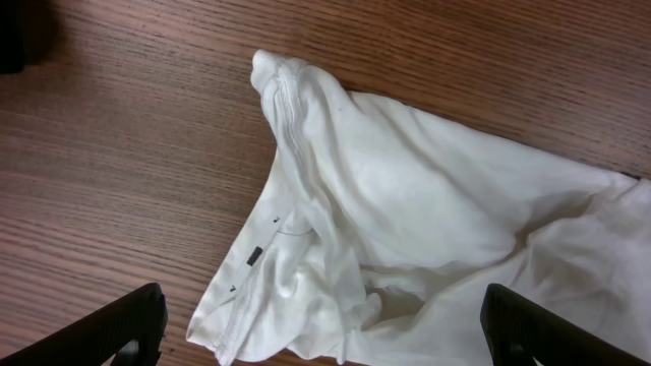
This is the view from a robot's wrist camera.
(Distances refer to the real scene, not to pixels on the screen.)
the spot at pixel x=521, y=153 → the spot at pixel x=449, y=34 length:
7.7 cm
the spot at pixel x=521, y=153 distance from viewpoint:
18.4 cm
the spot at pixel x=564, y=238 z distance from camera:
19.5 cm
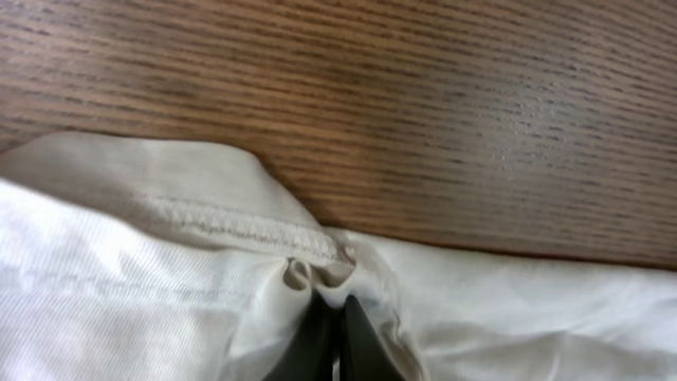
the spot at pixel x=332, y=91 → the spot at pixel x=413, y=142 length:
2.5 cm
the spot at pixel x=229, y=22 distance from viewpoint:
7.3 cm
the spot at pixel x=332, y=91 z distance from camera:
8.3 cm
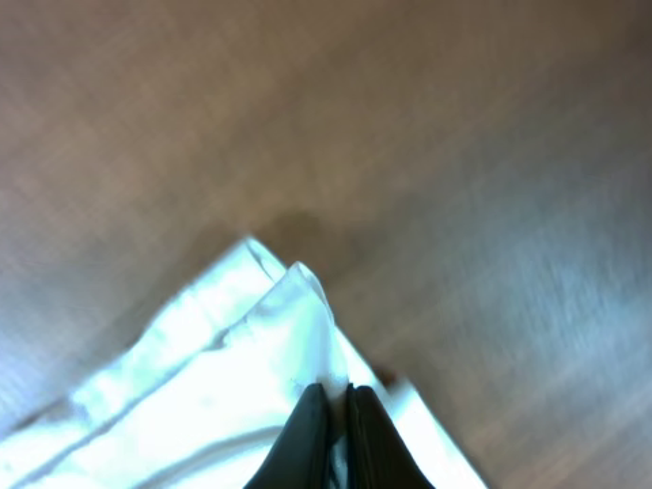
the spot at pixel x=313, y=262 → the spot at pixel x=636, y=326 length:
12.5 cm
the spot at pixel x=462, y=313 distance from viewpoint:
15.3 cm
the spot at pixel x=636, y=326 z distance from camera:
16.1 cm
